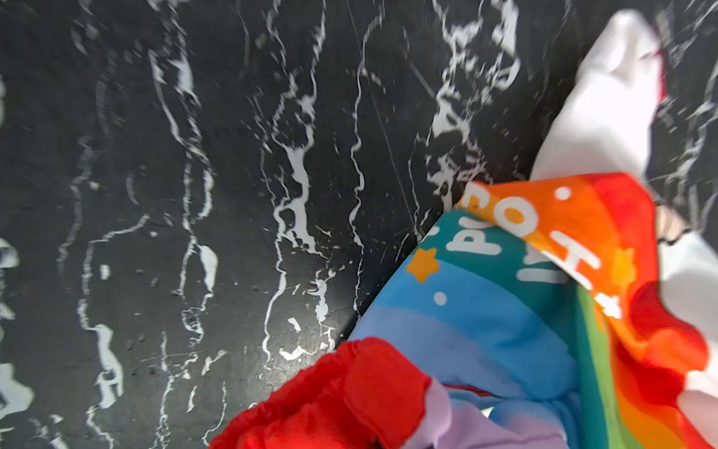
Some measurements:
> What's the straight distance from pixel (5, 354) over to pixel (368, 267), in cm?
20.9 cm
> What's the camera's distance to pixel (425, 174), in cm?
23.9 cm
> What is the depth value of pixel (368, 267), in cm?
24.5 cm
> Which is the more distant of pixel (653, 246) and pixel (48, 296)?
pixel (48, 296)
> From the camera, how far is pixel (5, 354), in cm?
22.4 cm
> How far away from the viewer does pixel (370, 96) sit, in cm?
22.5 cm
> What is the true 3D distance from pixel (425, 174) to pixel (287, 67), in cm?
10.2 cm
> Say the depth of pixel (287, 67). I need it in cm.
21.7 cm
